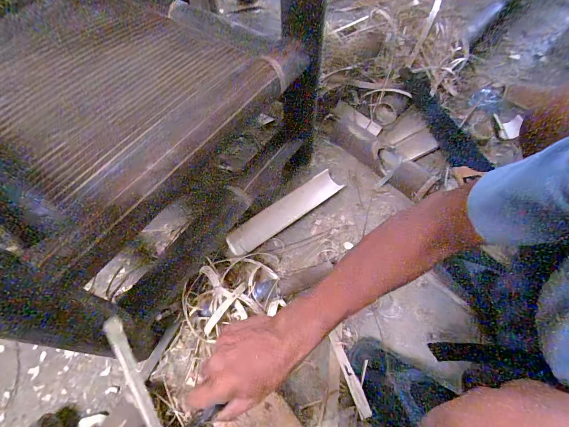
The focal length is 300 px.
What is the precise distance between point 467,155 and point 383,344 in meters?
0.571

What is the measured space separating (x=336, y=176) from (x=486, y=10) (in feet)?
2.893

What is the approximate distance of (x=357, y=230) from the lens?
72.0cm

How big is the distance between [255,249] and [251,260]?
0.093ft

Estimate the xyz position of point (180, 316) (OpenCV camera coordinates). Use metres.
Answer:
(-0.208, 0.205, 0.603)

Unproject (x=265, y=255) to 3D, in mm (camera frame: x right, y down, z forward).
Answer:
(-42, 94, 672)

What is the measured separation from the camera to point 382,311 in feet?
2.013

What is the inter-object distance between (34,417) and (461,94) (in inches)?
48.55

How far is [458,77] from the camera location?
869 mm

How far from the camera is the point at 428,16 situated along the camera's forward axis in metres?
0.854

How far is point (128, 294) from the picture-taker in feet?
1.971

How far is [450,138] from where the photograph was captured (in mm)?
856

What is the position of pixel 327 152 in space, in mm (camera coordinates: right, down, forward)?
(118, -167, 829)

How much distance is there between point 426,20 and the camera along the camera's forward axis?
2.820 ft

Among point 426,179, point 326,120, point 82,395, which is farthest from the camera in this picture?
point 326,120

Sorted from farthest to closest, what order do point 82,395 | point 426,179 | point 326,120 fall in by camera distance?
point 326,120
point 426,179
point 82,395

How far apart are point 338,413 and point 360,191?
487 millimetres

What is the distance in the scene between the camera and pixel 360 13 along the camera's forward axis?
1049 millimetres

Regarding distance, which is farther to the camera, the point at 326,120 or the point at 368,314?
the point at 326,120

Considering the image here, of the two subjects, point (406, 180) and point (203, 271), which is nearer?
point (203, 271)

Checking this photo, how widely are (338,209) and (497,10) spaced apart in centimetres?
98.9

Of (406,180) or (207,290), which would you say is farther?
(406,180)

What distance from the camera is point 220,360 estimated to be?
1.071 ft
